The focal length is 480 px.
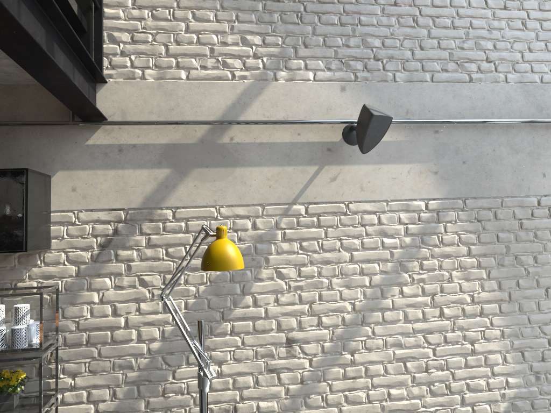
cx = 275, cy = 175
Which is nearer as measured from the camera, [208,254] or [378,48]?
[208,254]

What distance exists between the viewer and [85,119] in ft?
9.17

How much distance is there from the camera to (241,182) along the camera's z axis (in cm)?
295

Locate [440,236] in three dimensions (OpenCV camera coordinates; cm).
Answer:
(108, 40, 312)

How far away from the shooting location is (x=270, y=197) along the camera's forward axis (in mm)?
2964

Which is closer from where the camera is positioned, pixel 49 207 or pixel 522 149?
pixel 49 207

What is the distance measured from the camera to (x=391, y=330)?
2996 mm

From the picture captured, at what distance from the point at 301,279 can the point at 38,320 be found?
1.52m

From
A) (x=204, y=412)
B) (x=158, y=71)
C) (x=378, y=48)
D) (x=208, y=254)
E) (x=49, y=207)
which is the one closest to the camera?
(x=208, y=254)

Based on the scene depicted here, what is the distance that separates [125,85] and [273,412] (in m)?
2.16

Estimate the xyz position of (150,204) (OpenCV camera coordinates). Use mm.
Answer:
(-748, 171, 2847)

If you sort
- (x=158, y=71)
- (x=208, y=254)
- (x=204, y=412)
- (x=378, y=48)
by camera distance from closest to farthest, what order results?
(x=208, y=254) < (x=204, y=412) < (x=158, y=71) < (x=378, y=48)

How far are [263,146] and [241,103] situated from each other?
11.8 inches

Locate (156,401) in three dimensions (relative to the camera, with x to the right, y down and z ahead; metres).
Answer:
(-0.69, 1.30, 2.74)

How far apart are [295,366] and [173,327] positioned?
0.77 meters

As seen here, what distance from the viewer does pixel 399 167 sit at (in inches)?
123

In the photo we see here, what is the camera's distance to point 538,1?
11.2 ft

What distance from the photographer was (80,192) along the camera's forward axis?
2.79 meters

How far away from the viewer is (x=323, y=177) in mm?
3028

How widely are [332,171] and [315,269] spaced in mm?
627

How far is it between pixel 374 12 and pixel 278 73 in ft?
2.61

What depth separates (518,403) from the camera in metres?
3.08

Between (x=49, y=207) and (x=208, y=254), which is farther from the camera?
(x=49, y=207)
